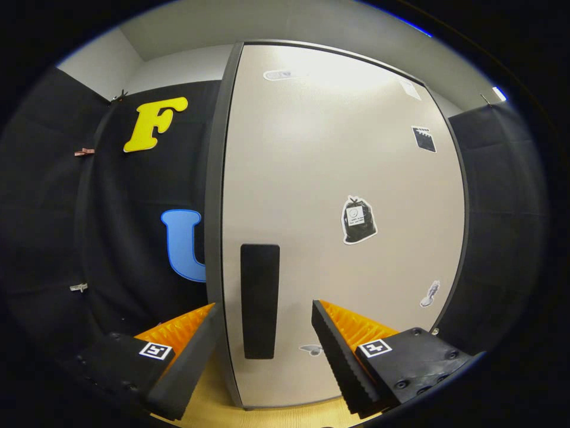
Please tell me the depth of the cabinet door at 340,226 as seen from the camera. Answer: 18.4 cm
Let me check the distance from the surface at 255,104 to the cabinet door at 340,226. Answer: 17.0 cm
How far off is the surface at 145,166 from whoever took this picture? Answer: 59.9 cm
farther from camera: the surface at 373,293 or the surface at 191,263? Answer: the surface at 191,263
What depth does the camera see the surface at 255,104 at? Answer: 17.7 cm
What's the depth to the surface at 332,139? Answer: 18.5 cm
How far is the surface at 145,166 from the surface at 373,293? Answer: 83.1 cm
how far is it the surface at 270,219 to the surface at 191,263 Answer: 57.3 cm
